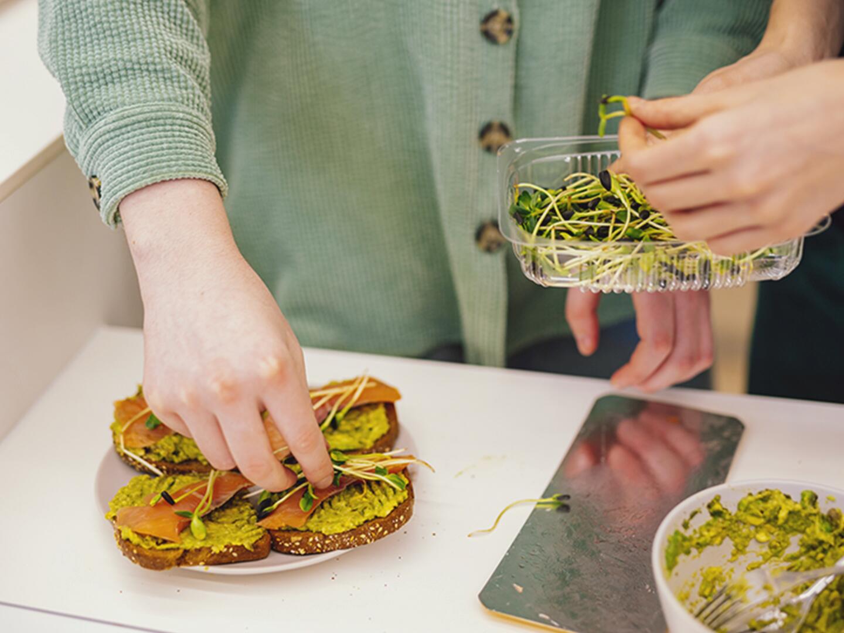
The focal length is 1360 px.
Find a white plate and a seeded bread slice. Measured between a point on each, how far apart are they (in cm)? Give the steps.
White plate: pixel (266, 565), depth ≈ 85.8 cm
Seeded bread slice: pixel (190, 554), depth ≈ 86.0 cm
Offset across the image ≈ 4.8 cm
Depth offset = 86.0 - 85.8 = 0.2 cm
Distance = √(offset across the image² + depth offset²) = √(4.8² + 0.2²) = 4.8 cm
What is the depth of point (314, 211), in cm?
114.5
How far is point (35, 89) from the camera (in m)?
1.130
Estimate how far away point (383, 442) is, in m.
0.956
